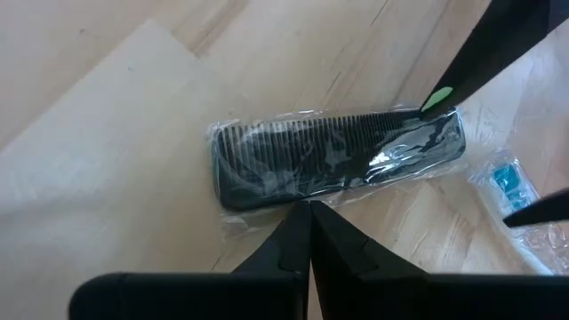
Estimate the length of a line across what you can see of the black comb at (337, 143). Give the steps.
True span: about 2.8 cm
Edges: (334, 117), (343, 188)
Span in pixels = sqrt((343 - 334)^2 + (188 - 117)^2) = 72 px
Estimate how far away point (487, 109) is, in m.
0.156
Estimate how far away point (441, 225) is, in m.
0.132
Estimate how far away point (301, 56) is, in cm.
11.3
